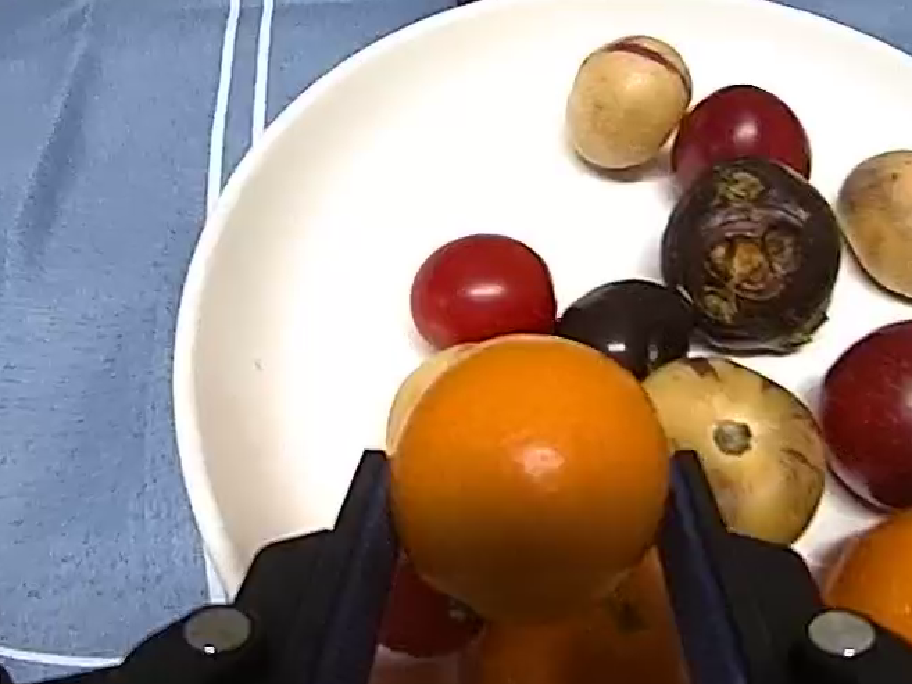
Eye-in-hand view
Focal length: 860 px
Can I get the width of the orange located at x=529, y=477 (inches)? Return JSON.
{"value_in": 1.4}
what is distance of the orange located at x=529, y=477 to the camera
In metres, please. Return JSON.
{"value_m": 0.097}
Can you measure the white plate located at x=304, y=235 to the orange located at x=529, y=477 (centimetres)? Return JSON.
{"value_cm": 12.4}
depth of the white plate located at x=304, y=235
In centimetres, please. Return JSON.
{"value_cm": 20.5}
